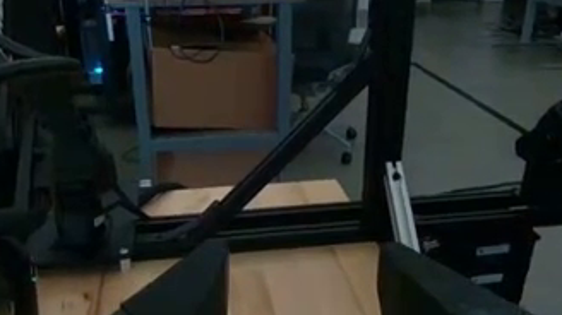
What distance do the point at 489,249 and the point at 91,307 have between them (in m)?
0.50

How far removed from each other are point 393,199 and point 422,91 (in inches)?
147.13

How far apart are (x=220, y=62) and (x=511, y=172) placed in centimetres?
165.3

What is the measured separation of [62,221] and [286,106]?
173.3cm

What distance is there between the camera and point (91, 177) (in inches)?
23.80

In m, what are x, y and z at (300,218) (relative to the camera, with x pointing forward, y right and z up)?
(0.721, 0.025, -0.079)

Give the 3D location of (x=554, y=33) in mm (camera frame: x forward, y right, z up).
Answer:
(5563, 2687, 1218)

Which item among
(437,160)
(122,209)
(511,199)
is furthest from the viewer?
(437,160)

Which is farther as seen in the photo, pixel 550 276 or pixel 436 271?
pixel 550 276

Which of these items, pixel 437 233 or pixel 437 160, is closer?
pixel 437 233

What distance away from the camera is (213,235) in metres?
0.68

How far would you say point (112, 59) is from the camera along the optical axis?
3.21 metres

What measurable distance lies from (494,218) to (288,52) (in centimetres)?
160.4

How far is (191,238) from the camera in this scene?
0.67 meters

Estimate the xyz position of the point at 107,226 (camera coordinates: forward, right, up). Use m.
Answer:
(0.664, -0.211, -0.085)

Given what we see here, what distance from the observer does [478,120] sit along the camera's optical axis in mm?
3610

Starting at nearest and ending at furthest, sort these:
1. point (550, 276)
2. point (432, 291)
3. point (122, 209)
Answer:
1. point (432, 291)
2. point (122, 209)
3. point (550, 276)

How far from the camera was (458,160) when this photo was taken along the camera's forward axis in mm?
3035

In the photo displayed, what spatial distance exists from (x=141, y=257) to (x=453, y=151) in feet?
8.97

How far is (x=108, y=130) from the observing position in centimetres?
310.5

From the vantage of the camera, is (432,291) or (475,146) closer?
(432,291)

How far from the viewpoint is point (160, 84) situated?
2219 mm

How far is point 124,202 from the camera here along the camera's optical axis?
68.0cm
